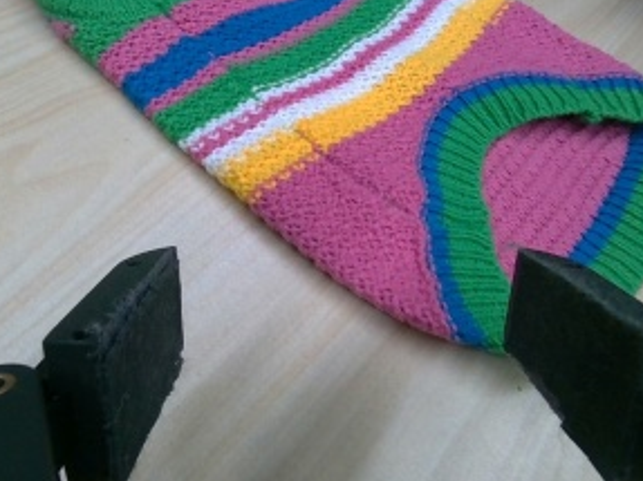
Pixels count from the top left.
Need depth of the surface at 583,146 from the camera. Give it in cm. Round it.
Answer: 19 cm or so.
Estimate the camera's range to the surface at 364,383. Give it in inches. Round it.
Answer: I'd estimate 5 in.
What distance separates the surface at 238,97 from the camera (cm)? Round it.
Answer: The surface at 238,97 sits about 16 cm away.
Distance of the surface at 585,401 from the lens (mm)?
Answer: Estimated at 73 mm.
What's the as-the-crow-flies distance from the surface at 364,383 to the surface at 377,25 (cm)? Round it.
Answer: ~14 cm
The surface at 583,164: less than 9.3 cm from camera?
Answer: Nope
